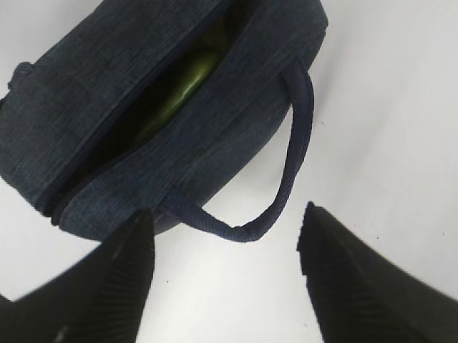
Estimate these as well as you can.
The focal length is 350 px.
* **remaining end effector advance to the navy loop handle located at [180, 207]:** 2.7 inches
* **the navy loop handle located at [180, 207] left-right offset relative to the gripper:** 1.0 inches left
